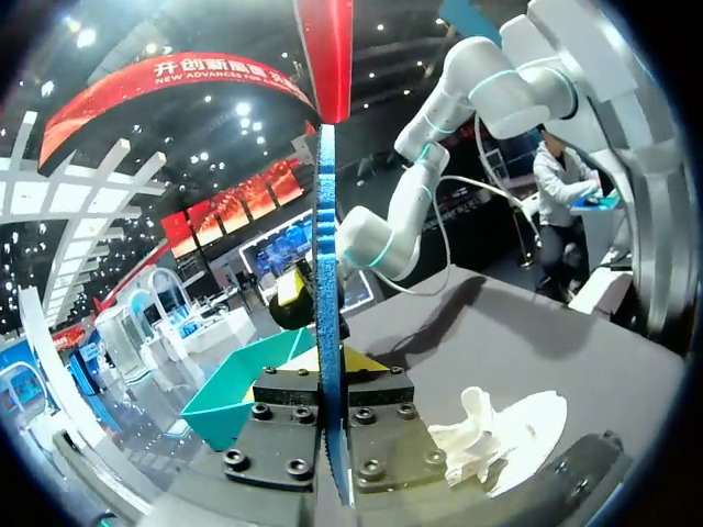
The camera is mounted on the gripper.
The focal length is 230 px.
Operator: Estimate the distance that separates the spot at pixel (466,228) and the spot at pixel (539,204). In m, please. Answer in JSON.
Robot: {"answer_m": 1.192}
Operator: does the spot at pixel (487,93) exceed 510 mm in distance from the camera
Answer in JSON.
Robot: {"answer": false}
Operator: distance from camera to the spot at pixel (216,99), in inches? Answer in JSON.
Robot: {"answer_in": 126.2}
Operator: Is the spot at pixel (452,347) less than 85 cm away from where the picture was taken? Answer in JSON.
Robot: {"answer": true}
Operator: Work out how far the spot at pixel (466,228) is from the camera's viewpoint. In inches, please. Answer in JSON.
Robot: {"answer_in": 93.5}
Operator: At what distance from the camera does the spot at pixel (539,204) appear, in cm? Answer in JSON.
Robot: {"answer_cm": 118.3}
